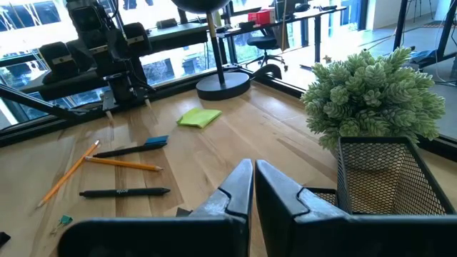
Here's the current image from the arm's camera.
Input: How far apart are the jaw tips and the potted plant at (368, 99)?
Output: ~7.7 in
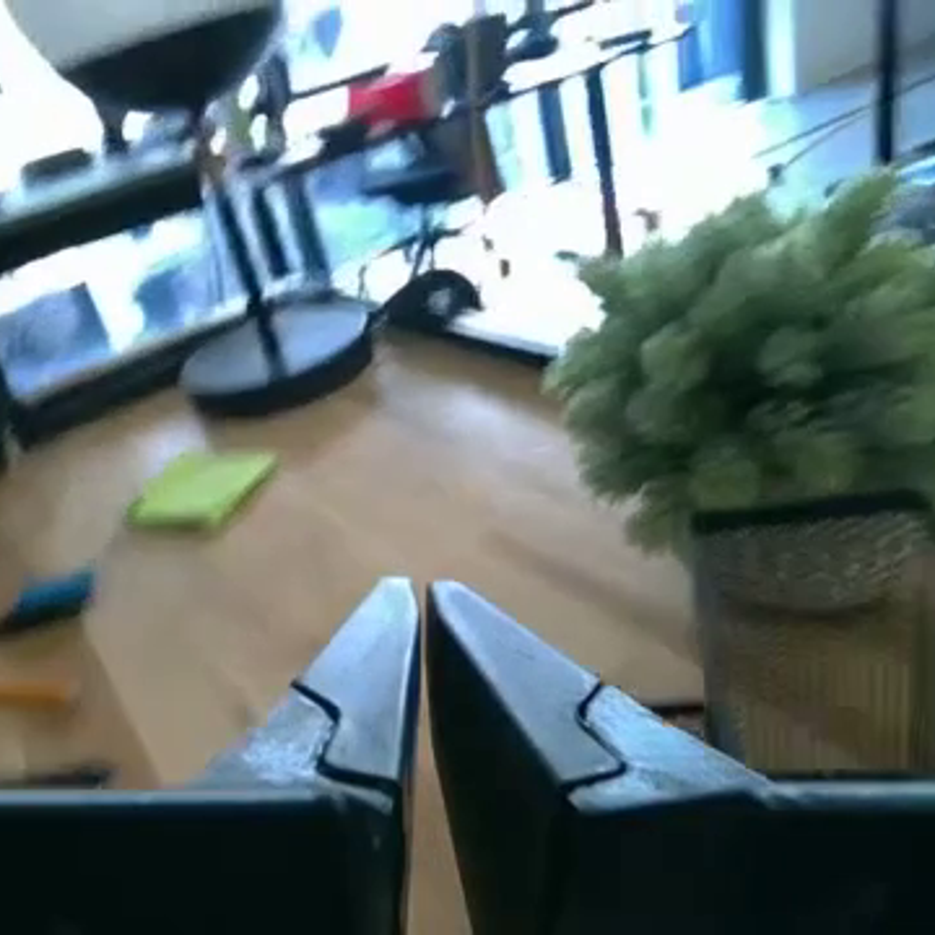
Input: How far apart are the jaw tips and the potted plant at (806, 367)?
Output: ~7.6 in
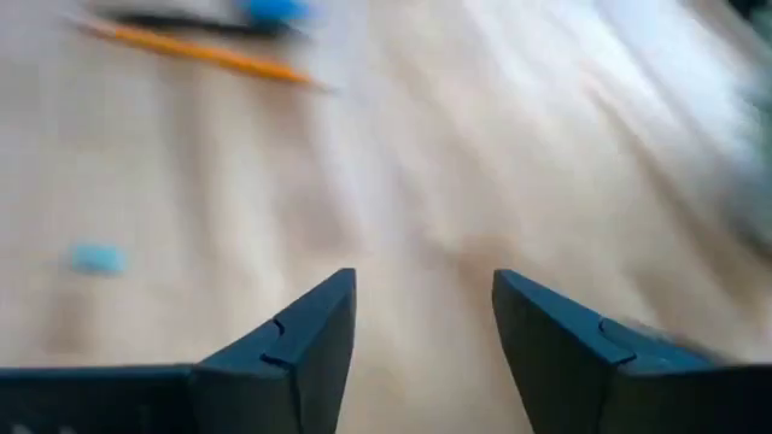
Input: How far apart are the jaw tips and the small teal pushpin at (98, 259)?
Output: ~8.0 in
